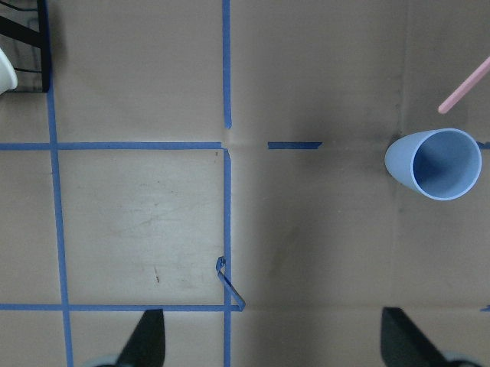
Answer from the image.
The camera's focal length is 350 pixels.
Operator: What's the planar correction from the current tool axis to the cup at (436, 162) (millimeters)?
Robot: right: 230 mm; up: 55 mm
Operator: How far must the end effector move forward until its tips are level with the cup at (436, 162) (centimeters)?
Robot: about 29.9 cm
